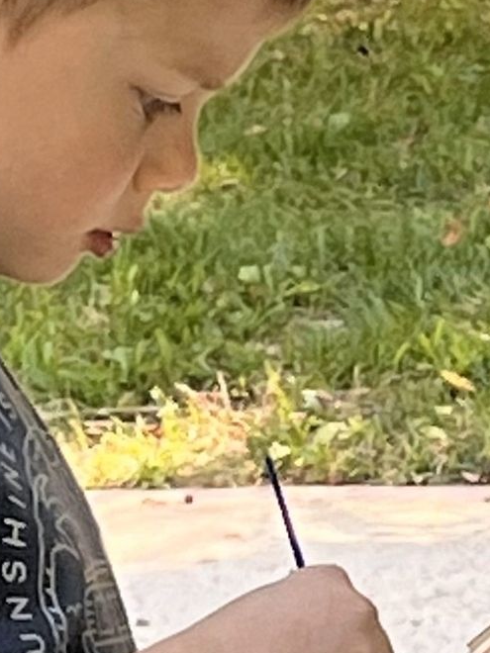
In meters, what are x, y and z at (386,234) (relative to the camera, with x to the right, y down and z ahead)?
(0.23, -0.15, 4.38)

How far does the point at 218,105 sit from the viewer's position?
447cm

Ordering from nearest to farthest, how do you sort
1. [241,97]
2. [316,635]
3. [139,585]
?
[316,635], [139,585], [241,97]

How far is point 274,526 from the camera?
4035 mm

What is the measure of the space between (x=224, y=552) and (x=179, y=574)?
8 cm

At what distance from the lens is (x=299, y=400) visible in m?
4.19

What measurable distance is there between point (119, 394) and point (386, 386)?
1.35 ft

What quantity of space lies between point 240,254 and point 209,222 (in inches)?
2.8

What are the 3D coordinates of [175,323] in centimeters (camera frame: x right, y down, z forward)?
(-11, -1, 423)

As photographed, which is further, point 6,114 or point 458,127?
point 458,127

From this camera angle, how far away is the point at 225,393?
4.19 m

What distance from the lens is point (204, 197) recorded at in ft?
14.4

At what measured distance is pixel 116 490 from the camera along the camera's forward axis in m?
4.02

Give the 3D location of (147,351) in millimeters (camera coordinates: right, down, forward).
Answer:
(-151, 39, 4187)

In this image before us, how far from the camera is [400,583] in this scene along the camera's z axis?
3.99m

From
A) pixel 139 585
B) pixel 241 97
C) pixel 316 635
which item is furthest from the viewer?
pixel 241 97

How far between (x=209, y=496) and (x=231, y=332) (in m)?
0.30

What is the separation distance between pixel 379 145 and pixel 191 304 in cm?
45

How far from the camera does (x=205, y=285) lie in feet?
14.1

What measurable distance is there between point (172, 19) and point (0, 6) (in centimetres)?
8

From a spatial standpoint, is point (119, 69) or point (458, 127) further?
point (458, 127)

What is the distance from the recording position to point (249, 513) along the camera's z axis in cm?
404

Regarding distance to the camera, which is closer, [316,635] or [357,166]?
[316,635]
